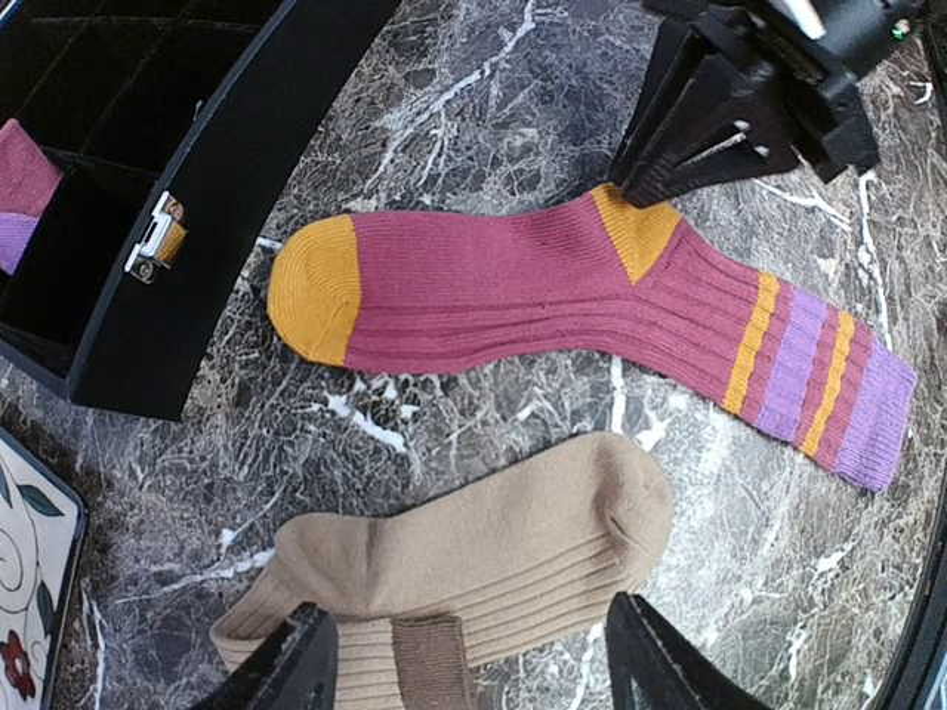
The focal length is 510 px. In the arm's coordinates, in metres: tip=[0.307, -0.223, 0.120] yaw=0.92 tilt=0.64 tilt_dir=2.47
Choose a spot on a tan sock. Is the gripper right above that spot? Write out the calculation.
Tan sock: at (521, 555)
Spot straight below the gripper: (467, 550)
Offset right in the image ≈ 0.021 m
Offset up in the image ≈ -0.003 m
Image right, in the arm's axes = (cos(yaw), sin(yaw)) = (cos(0.92), sin(0.92)) = (0.606, 0.796)
Image up, in the arm's axes = (-sin(yaw), cos(yaw)) = (-0.796, 0.606)
Move = offset right · image right + offset up · image up = 0.021 · (0.606, 0.796) + (-0.003) · (-0.796, 0.606) = (0.015, 0.015) m
New position = tip + move = (0.307, -0.223) + (0.015, 0.015) = (0.322, -0.208) m
Length of the move = √(0.015² + 0.015²) = 0.021 m
Lined up (within 0.02 m)? 0.021 ≥ 0.02, so no
